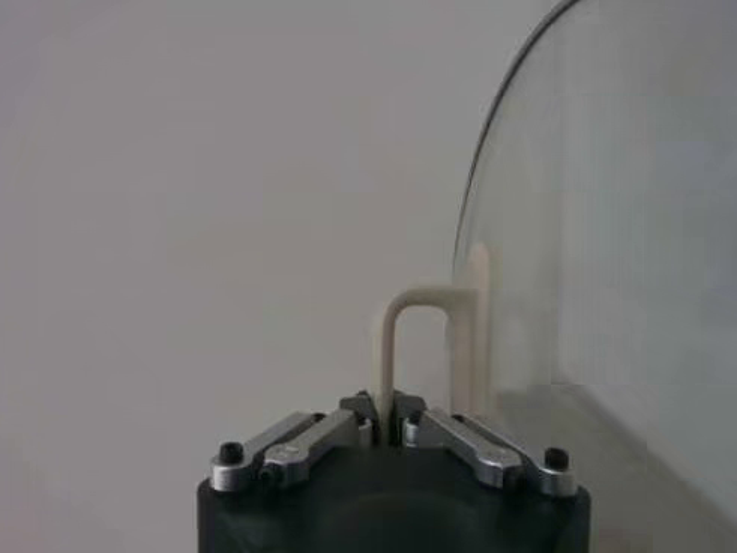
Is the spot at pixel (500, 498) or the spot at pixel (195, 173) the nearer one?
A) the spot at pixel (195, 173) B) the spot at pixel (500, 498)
B
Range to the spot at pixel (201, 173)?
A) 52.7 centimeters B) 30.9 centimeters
A
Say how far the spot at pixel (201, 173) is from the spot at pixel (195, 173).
0.6 centimeters
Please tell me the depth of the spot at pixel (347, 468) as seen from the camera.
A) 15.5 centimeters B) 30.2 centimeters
A
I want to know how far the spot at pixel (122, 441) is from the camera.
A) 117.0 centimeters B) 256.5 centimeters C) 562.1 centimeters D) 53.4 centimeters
D
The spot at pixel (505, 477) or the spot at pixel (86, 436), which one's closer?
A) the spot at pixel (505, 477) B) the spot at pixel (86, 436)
A
